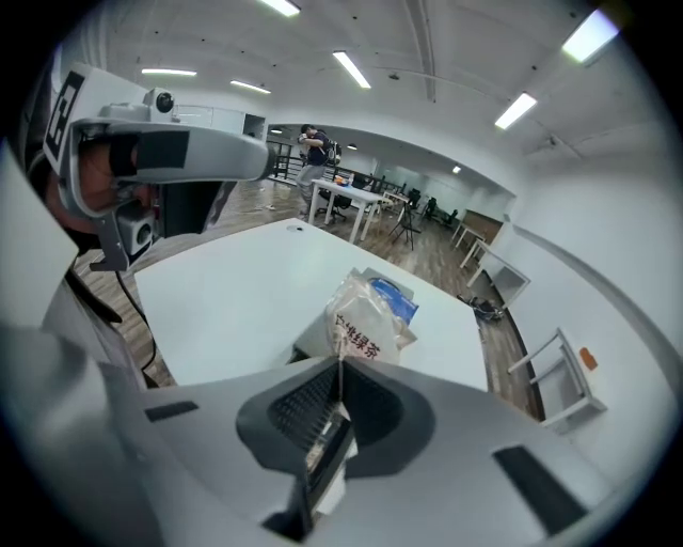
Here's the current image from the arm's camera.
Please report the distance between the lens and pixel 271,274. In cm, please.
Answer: The camera is 35cm from pixel 271,274.
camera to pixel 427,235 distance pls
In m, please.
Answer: Its depth is about 4.28m.
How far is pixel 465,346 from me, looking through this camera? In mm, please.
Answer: 324mm.
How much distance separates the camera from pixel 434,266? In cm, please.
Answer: 265cm.
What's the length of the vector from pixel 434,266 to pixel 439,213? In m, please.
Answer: Around 4.27m, point to point.
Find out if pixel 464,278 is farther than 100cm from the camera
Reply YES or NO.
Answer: YES
